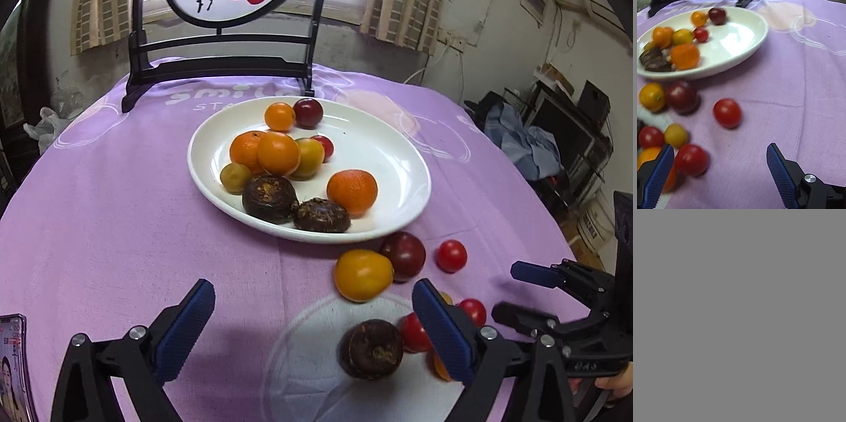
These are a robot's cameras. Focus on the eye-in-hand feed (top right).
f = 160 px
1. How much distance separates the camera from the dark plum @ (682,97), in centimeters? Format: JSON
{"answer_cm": 17.2}
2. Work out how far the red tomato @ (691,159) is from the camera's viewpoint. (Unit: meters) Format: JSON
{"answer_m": 0.133}
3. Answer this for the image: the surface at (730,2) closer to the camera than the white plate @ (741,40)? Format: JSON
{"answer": false}
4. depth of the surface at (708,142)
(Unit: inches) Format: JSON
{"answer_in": 6.6}
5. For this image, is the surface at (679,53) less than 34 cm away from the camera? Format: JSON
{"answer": true}
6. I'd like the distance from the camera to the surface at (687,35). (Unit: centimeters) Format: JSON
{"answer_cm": 24.8}
